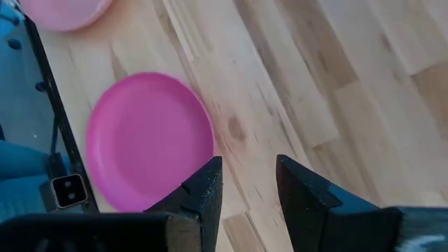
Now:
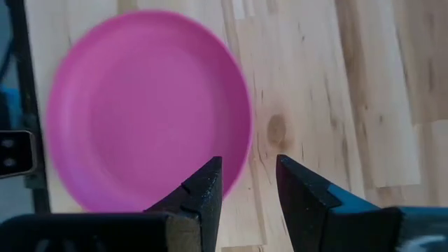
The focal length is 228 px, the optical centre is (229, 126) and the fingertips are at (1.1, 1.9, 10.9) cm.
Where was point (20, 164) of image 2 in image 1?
[78, 196]
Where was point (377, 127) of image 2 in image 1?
[300, 105]
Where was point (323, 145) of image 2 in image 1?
[268, 128]
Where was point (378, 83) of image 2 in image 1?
[291, 76]
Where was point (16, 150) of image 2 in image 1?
[73, 187]
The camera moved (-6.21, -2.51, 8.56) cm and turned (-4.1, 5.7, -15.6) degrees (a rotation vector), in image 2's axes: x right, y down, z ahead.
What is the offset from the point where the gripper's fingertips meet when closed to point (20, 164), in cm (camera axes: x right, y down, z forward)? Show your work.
Match in image 1: (78, 196)
Lens distortion: small
Without the rotation = (78, 196) rotated by (4.1, -5.7, 15.6) degrees = (33, 135)
Disparity in y = 135 - 164 = -29 px
Pixels from centre = 135 - 126 = 9 px
Depth = (focal length · move down - pixels from centre · move ahead) / disparity = (228 · (-2.51) - 9 · 8.56) / (-29) = (-572.28 - 77.04) / (-29) = -649.32 / (-29) = 22.4 cm
Right of the camera ≈ -20.8 cm
Down from the camera ≈ 3.7 cm
Offset = (right, down, depth) - fingertips = (-20.8, 3.7, 22.4) - (1.1, 1.9, 10.9) = (-21.9, 1.8, 11.5) cm
Would the fingertips close on that exact spot? no
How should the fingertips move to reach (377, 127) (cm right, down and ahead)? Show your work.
Match in image 1: (300, 105)
Lens distortion: small
Without the rotation = (300, 105) rotated by (4.1, -5.7, 15.6) degrees = (282, 106)
Disparity in x = 282 - 377 = -95 px
Pixels from centre = 282 - 229 = 53 px
Depth = (focal length · move right - pixels from centre · move ahead) / disparity = (228 · (-6.21) - 53 · 8.56) / (-95) = (-1415.88 - 453.68) / (-95) = -1869.56 / (-95) = 19.7 cm
Right of the camera ≈ 13.0 cm
Down from the camera ≈ 0.1 cm
Offset = (right, down, depth) - fingertips = (13.0, 0.1, 19.7) - (1.1, 1.9, 10.9) = (11.9, -1.8, 8.8) cm
Would the fingertips close on that exact spot? no
